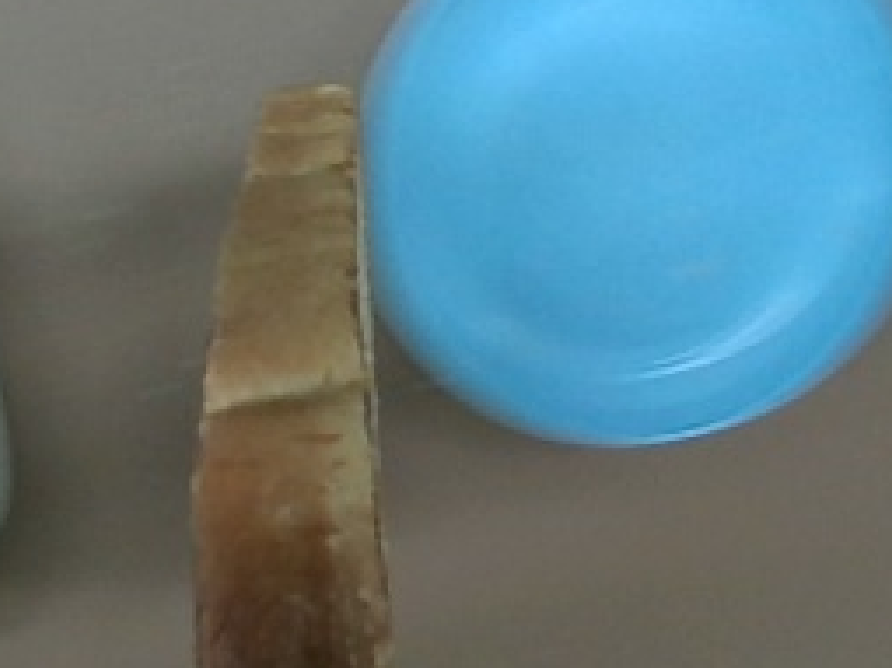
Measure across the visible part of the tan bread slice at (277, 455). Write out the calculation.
Real size ≈ 1.7 cm
Endpoints: (198, 459), (376, 451)
Size in the image = √((376 - 198)² + (459 - 451)²) = 178 px
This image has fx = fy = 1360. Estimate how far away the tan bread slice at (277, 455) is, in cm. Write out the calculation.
Depth = focal length · real size / size in the image = 1360 · 1.7 / 178 = 13.0 cm
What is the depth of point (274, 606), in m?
0.12
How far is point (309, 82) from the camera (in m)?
0.48
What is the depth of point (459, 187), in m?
0.48
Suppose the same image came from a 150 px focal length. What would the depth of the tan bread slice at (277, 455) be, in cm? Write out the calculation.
Depth = focal length · real size / size in the image = 150 · 1.7 / 178 = 1.4 cm
